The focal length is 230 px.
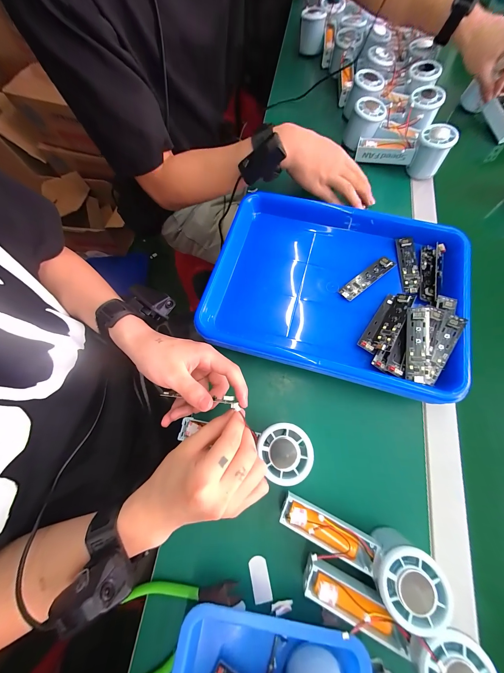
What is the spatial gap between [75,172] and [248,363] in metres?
1.293

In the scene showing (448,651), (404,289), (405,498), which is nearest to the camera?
(448,651)

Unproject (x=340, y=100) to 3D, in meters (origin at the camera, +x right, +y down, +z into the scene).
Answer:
(0.187, -0.495, 0.482)

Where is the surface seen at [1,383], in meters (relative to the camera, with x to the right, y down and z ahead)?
(-0.230, 0.043, 0.225)

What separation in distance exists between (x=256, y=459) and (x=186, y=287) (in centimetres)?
76.2

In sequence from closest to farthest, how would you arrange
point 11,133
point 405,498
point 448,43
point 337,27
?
point 405,498
point 448,43
point 337,27
point 11,133

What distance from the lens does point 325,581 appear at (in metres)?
0.228

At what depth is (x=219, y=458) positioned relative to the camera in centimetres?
20.4

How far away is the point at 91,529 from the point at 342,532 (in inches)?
9.50

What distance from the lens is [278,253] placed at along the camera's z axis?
375mm

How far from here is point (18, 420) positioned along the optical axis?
0.252 m

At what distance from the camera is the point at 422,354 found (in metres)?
0.272

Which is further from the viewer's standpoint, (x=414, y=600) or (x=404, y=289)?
(x=404, y=289)

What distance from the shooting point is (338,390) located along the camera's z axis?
31.4 cm

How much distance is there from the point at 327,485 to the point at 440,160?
1.792 feet

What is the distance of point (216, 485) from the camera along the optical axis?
0.196 metres

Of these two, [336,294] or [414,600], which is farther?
[336,294]

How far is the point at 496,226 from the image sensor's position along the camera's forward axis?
18.36 inches

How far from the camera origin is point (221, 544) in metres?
0.274

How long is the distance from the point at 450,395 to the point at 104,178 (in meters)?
1.422

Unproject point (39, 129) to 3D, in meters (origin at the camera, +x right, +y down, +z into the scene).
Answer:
(-0.884, -0.864, 1.002)

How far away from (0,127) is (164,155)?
4.278 feet
